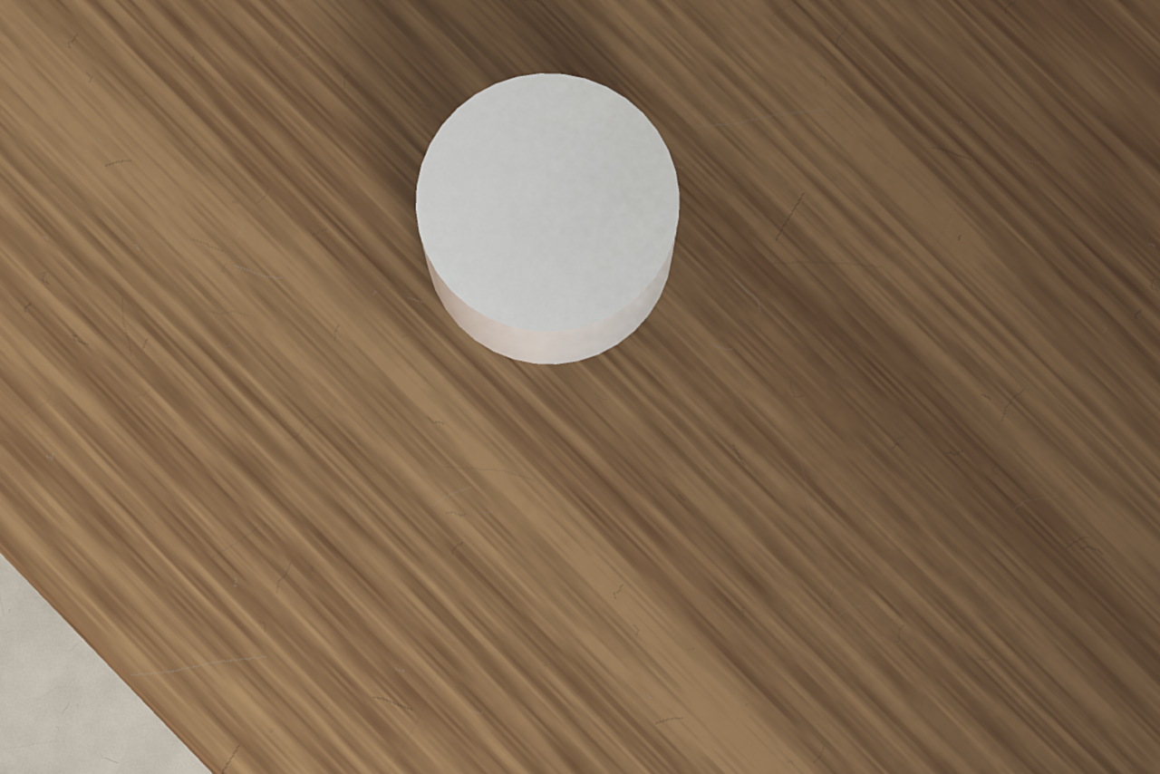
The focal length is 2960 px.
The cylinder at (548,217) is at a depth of 61.0 cm.
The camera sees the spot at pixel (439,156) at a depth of 61.2 cm.
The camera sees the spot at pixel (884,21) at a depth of 66.0 cm.
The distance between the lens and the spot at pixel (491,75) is 65.8 cm.
